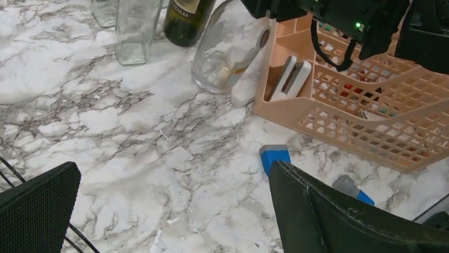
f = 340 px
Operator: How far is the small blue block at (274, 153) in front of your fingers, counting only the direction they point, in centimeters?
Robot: 23.2
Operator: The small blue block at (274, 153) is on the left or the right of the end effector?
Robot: right
